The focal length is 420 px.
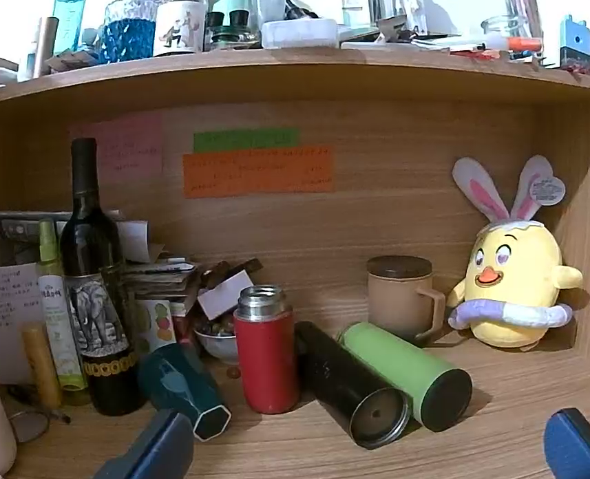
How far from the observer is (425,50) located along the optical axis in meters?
0.362

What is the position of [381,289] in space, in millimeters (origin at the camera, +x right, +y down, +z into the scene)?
(112, 65, 544)

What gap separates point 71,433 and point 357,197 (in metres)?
0.483

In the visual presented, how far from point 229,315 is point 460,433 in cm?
31.5

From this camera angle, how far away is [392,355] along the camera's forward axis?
414mm

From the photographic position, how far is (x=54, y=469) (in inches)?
12.60

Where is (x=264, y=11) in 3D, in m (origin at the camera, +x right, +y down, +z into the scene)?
(-0.045, -0.268, 0.446)

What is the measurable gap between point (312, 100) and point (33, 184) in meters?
0.437

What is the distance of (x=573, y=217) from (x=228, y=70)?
1.580ft

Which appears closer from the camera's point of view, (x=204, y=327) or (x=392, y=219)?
(x=204, y=327)

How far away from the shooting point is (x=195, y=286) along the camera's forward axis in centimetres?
53.4

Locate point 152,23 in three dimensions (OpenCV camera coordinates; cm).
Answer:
(-15.4, -22.4, 38.1)

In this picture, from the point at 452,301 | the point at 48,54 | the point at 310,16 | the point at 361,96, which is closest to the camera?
the point at 48,54

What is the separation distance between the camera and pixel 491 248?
525 millimetres

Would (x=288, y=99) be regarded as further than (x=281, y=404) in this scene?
Yes

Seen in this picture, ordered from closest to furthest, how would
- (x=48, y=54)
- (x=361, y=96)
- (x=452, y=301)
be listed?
(x=48, y=54) → (x=361, y=96) → (x=452, y=301)

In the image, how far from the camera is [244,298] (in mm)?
417

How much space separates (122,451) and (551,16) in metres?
0.811

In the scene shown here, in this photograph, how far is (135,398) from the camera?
43.2 centimetres

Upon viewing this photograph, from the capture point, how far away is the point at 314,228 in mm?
606

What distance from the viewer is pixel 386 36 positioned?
13.99 inches

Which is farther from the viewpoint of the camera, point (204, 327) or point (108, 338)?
point (204, 327)

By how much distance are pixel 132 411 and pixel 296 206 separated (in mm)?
348
